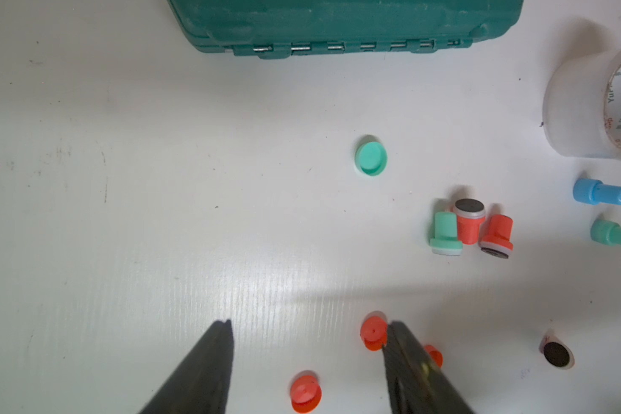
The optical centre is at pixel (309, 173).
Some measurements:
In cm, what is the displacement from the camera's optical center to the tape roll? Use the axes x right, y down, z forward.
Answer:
(26.1, -6.0, 25.1)
